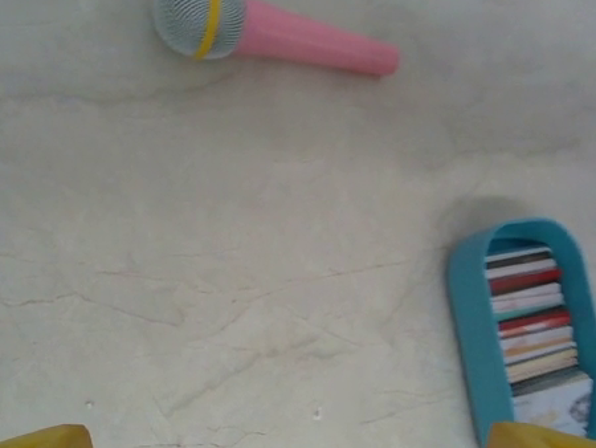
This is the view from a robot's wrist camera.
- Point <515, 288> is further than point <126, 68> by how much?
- 2.0 inches.
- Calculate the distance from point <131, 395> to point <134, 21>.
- 9.2 inches.
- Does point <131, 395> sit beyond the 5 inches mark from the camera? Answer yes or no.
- Yes.
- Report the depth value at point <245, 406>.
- 12.0 inches.
